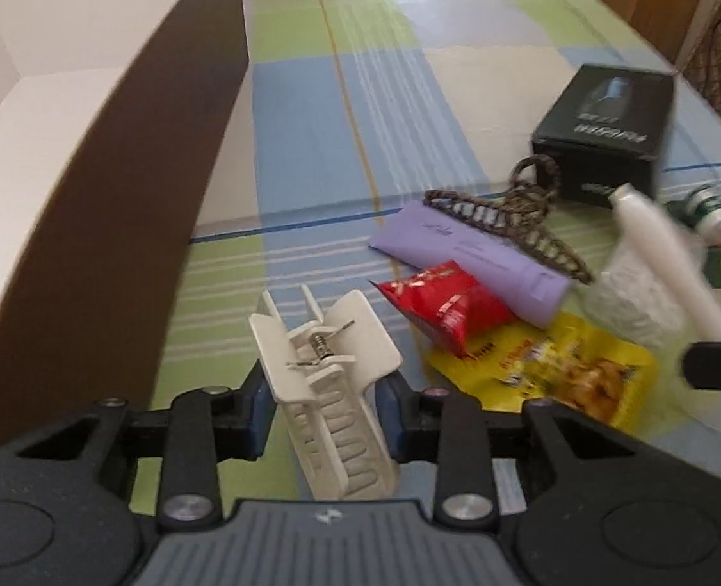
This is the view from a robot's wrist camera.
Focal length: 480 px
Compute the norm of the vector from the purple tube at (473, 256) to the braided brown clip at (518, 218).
58 mm
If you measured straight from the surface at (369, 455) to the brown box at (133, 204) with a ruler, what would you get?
133 mm
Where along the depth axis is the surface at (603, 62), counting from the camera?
385 mm
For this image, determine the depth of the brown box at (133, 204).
176 mm
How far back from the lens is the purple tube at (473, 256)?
236 mm
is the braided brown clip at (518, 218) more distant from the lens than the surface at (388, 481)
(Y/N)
Y
